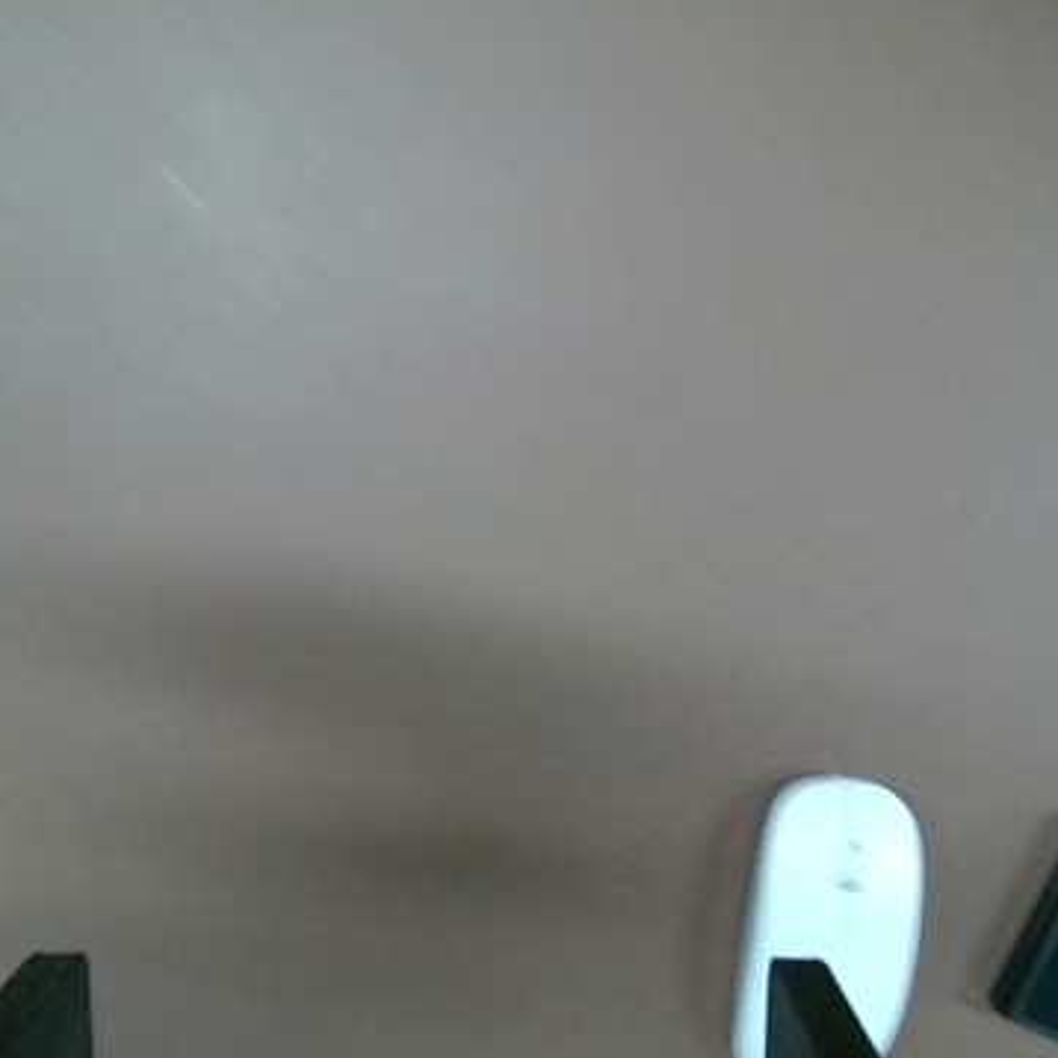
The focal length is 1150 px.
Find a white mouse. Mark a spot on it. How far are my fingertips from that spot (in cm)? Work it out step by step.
Where the fingertips would meet: at (430, 983), depth ≈ 16.4 cm
White mouse: at (837, 885), depth ≈ 39.5 cm
Forward = object depth - fingertip depth = 39.5 - 16.4 = 23.1 cm
Right of the fingertips ≈ 12.6 cm
Down from the fingertips ≈ 5.3 cm
Distance = √(forward² + right² + down²) = √(23.1² + 12.6² + 5.3²) = 26.8 cm
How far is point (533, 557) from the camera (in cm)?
38.5
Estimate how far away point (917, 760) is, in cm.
41.5
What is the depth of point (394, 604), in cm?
38.1
